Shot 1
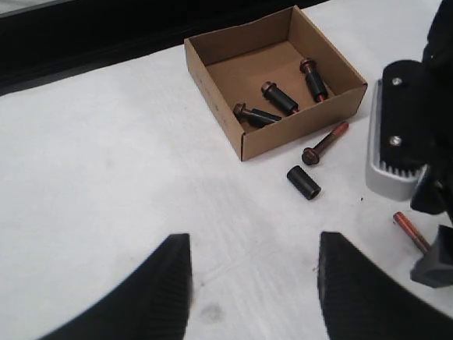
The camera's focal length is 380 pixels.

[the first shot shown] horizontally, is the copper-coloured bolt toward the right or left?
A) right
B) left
A) right
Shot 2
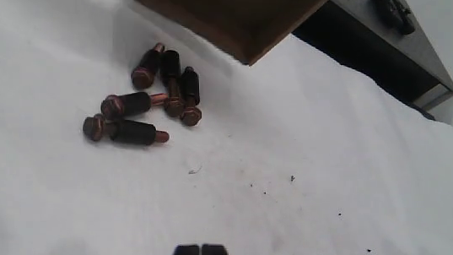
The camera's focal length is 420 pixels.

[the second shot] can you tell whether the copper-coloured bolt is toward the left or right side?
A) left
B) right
A) left
